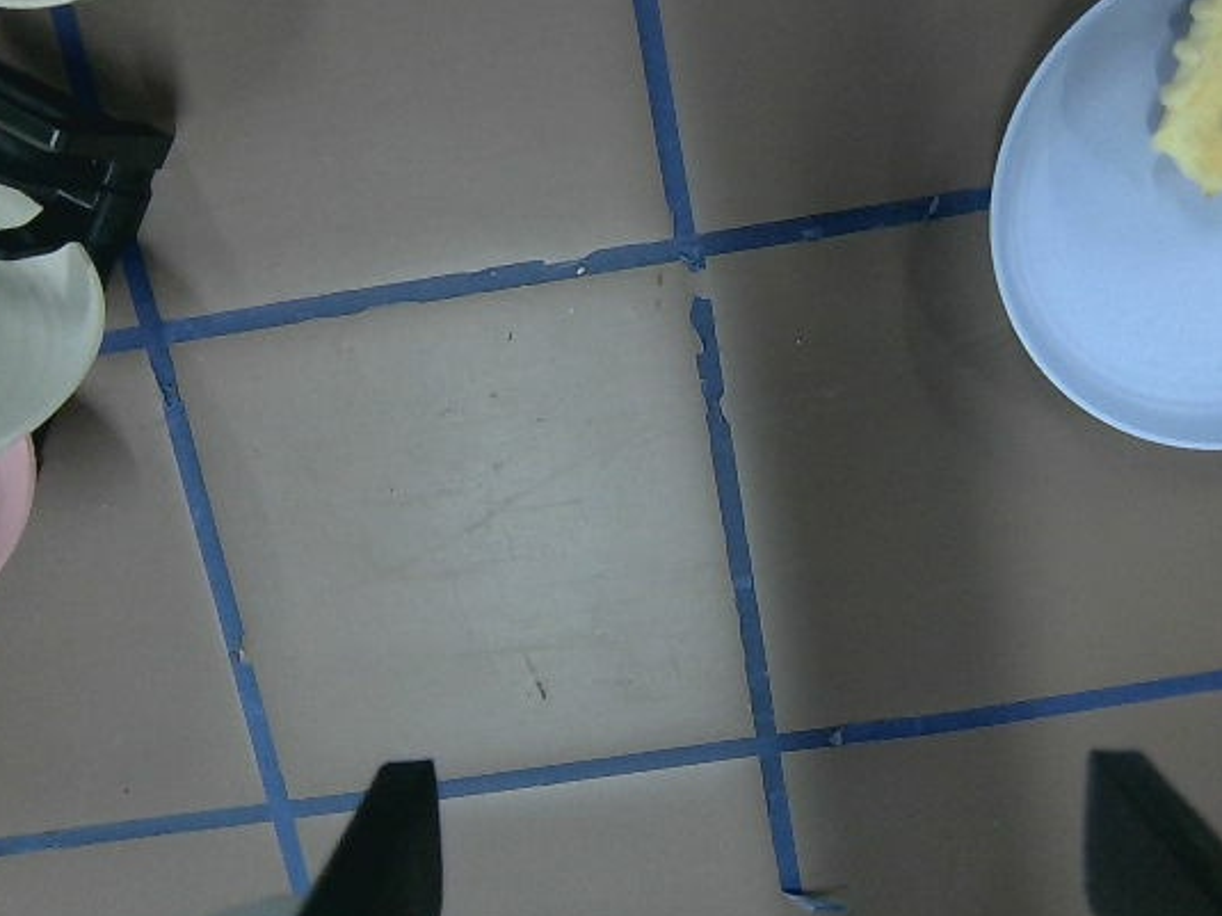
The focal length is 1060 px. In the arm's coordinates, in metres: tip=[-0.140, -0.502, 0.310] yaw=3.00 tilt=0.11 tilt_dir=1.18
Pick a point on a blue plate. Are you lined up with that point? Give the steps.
Blue plate: pixel (1168, 282)
Where the gripper would land: (719, 380)
Gap right in the picture ≈ 0.190 m
Gap up in the picture ≈ 0.043 m
Picture right, in the arm's axes = (cos(yaw), sin(yaw)) = (cos(3.00), sin(3.00)) = (-0.990, 0.141)
Picture up, in the arm's axes = (-sin(yaw), cos(yaw)) = (-0.141, -0.990)
Move = gap right × picture right + gap up × picture up = 0.190 × (-0.990, 0.141) + 0.043 × (-0.141, -0.990) = (-0.194, -0.016) m
New position = tip + move = (-0.140, -0.502) + (-0.194, -0.016) = (-0.334, -0.518) m
Length of the move = √((-0.194)² + (-0.016)²) = 0.195 m
Lined up (within 0.02 m)? 0.195 ≥ 0.02, so no
